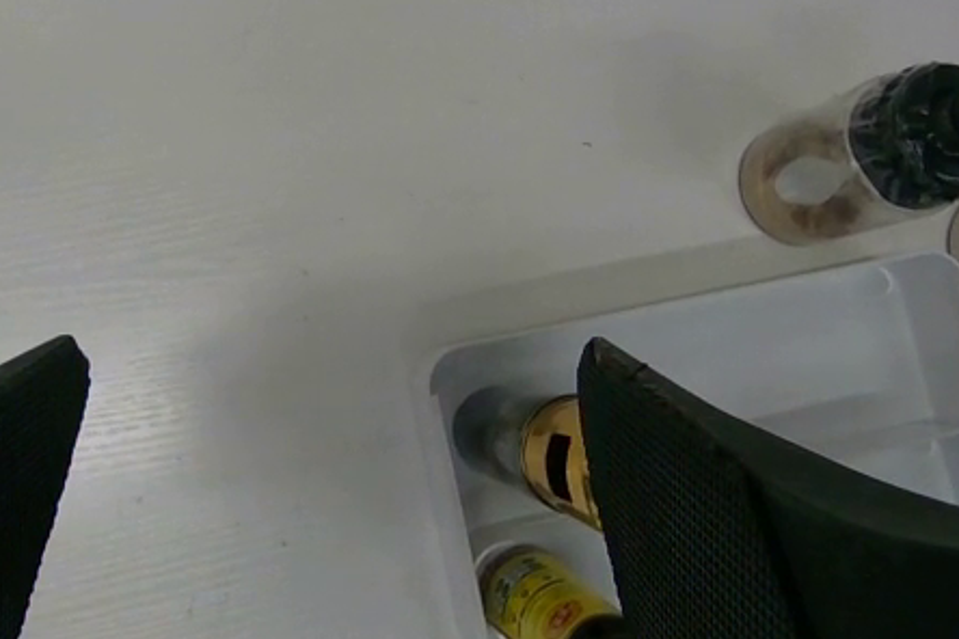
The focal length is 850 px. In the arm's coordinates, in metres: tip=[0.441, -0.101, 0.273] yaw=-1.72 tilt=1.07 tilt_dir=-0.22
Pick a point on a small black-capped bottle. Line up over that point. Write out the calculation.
Small black-capped bottle: at (895, 150)
Going straight down, the gripper lands at: (281, 387)
Offset right in the image: about 0.239 m
Offset up in the image: about 0.094 m
Image right, in the arm's axes = (cos(yaw), sin(yaw)) = (cos(-1.72), sin(-1.72)) = (-0.149, -0.989)
Image up, in the arm's axes = (-sin(yaw), cos(yaw)) = (0.989, -0.149)
Move = offset right * image right + offset up * image up = 0.239 * (-0.149, -0.989) + 0.094 * (0.989, -0.149) = (0.057, -0.250) m
Goal = tip + move = (0.441, -0.101) + (0.057, -0.250) = (0.498, -0.351) m
Distance to move = sqrt(0.057^2 + (-0.250)^2) = 0.256 m
Already lined up (within 0.02 m)? 0.256 >= 0.02, so no
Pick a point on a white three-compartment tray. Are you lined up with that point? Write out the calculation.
White three-compartment tray: at (852, 363)
Going straight down, the gripper lands at: (281, 387)
Offset right in the image: about 0.291 m
Offset up in the image: about 0.015 m
Image right, in the arm's axes = (cos(yaw), sin(yaw)) = (cos(-1.72), sin(-1.72)) = (-0.149, -0.989)
Image up, in the arm's axes = (-sin(yaw), cos(yaw)) = (0.989, -0.149)
Move = offset right * image right + offset up * image up = 0.291 * (-0.149, -0.989) + 0.015 * (0.989, -0.149) = (-0.029, -0.290) m
Goal = tip + move = (0.441, -0.101) + (-0.029, -0.290) = (0.412, -0.391) m
Distance to move = sqrt((-0.029)^2 + (-0.290)^2) = 0.291 m
Lined up (within 0.02 m)? 0.291 >= 0.02, so no
